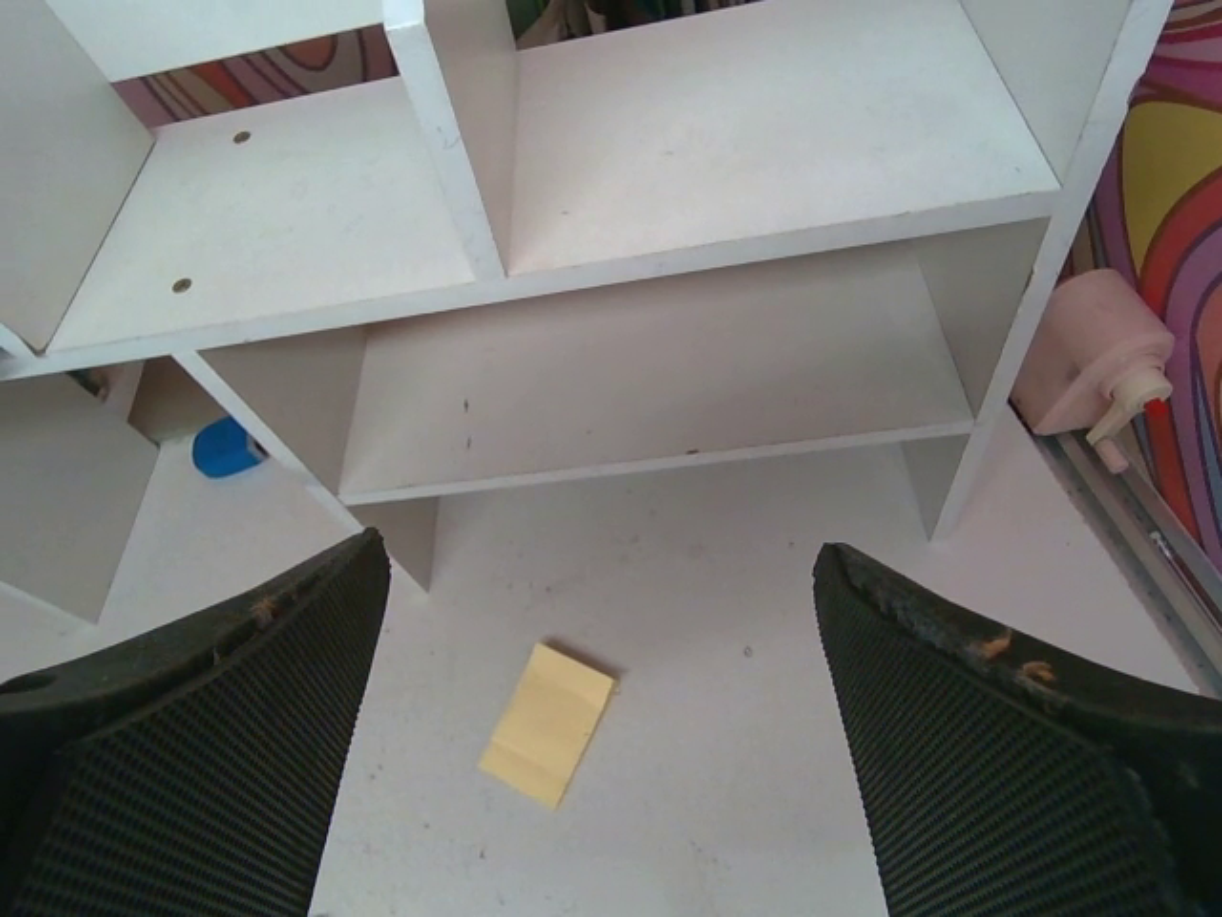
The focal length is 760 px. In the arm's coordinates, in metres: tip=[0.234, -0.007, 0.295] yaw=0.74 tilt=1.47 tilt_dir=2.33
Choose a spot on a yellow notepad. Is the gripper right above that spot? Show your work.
Yellow notepad: at (537, 746)
Spot straight below the gripper: (714, 811)
Offset right in the image ≈ -0.094 m
Offset up in the image ≈ 0.035 m
Image right, in the arm's axes = (cos(yaw), sin(yaw)) = (cos(0.74), sin(0.74)) = (0.738, 0.674)
Image up, in the arm's axes = (-sin(yaw), cos(yaw)) = (-0.674, 0.738)
Move = offset right * image right + offset up * image up = -0.094 * (0.738, 0.674) + 0.035 * (-0.674, 0.738) = (-0.093, -0.038) m
Target = tip + move = (0.234, -0.007) + (-0.093, -0.038) = (0.141, -0.045) m
Distance to move = sqrt((-0.093)^2 + (-0.038)^2) = 0.100 m
Lined up (within 0.02 m)? 0.100 >= 0.02, so no
